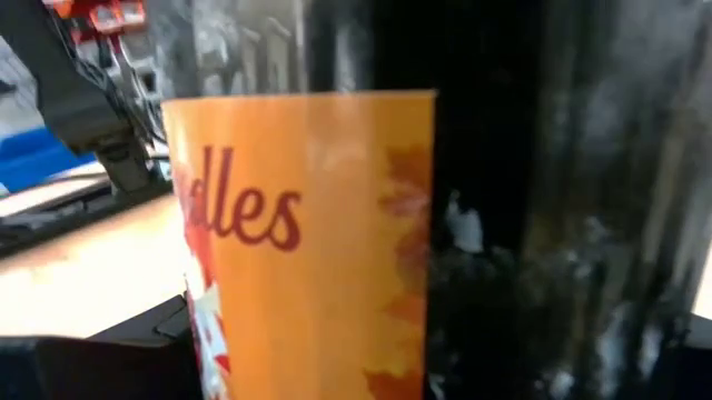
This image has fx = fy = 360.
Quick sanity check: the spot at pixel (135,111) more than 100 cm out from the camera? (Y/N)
N
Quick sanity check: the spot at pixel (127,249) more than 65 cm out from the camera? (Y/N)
N
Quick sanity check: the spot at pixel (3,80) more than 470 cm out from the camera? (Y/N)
N
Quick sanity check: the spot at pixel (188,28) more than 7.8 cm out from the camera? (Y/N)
N
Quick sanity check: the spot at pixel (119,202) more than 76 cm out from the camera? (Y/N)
N
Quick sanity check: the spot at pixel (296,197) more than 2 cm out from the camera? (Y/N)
Y
